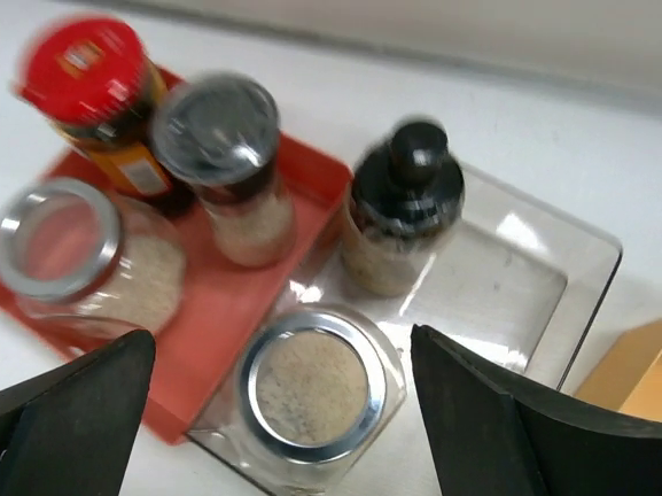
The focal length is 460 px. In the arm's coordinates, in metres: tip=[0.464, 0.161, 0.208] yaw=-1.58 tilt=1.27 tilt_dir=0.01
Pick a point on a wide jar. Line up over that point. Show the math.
Wide jar: at (309, 385)
Spot straight below the gripper: (295, 377)
Offset right in the picture: about 0.006 m
Offset up in the picture: about -0.004 m
Picture right, in the arm's axes = (cos(yaw), sin(yaw)) = (cos(-1.58), sin(-1.58)) = (-0.009, -1.000)
Picture up, in the arm's axes = (-sin(yaw), cos(yaw)) = (1.000, -0.009)
Move = offset right * picture right + offset up * picture up = 0.006 * (-0.009, -1.000) + (-0.004) * (1.000, -0.009) = (-0.004, -0.006) m
Target = tip + move = (0.464, 0.161) + (-0.004, -0.006) = (0.460, 0.155) m
Length of the move = sqrt((-0.004)^2 + (-0.006)^2) = 0.007 m
Lined up already (within 0.02 m)? 0.007 < 0.02, so yes
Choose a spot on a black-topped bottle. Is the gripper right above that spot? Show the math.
Black-topped bottle: at (400, 207)
Spot straight below the gripper: (295, 377)
Offset right in the picture: about 0.052 m
Offset up in the picture: about 0.076 m
Picture right, in the arm's axes = (cos(yaw), sin(yaw)) = (cos(-1.58), sin(-1.58)) = (-0.009, -1.000)
Picture up, in the arm's axes = (-sin(yaw), cos(yaw)) = (1.000, -0.009)
Move = offset right * picture right + offset up * picture up = 0.052 * (-0.009, -1.000) + 0.076 * (1.000, -0.009) = (0.076, -0.053) m
Target = tip + move = (0.464, 0.161) + (0.076, -0.053) = (0.540, 0.108) m
Length of the move = sqrt(0.076^2 + (-0.053)^2) = 0.093 m
Lined up (within 0.02 m)? 0.093 >= 0.02, so no
